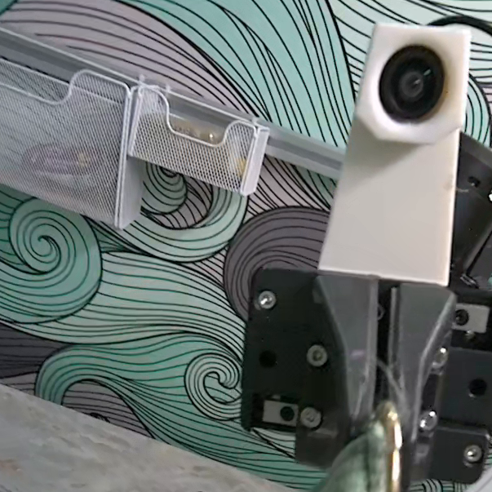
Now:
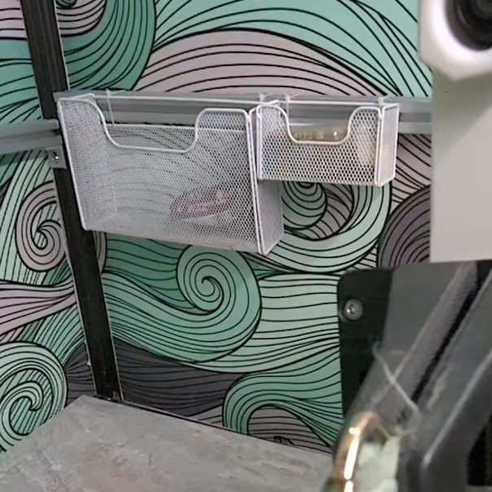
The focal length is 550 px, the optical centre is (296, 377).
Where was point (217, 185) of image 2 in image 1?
[79, 147]
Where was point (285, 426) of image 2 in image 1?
[103, 403]
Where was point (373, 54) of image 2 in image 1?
[252, 76]
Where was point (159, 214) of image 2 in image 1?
[5, 157]
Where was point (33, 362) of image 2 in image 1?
out of view
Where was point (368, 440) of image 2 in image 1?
moved
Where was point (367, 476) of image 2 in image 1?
moved
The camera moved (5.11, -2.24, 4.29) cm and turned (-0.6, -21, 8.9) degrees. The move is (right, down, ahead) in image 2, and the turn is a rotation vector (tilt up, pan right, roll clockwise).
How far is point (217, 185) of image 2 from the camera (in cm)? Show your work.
Match in image 1: (79, 147)
Lens distortion: small, but non-square pixels can throw off triangulation
Depth by eye ≈ 63.8 cm
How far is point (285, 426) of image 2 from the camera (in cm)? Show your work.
Match in image 1: (103, 403)
Lens distortion: small
With the camera's turn undone = (103, 403) rotated by (0.6, 21, -8.9) degrees = (317, 409)
Parallax in x = 317 − 285 = 32 px
Pixels from centre = 317 − 296 = 21 px
Depth = (focal length × move right − pixels from centre × move ahead) ÷ parallax = (550 × 5.11 − 21 × 4.29) ÷ 32 = (2810.5 − 90.09) ÷ 32 = 2720.41 ÷ 32 = 85.0 cm
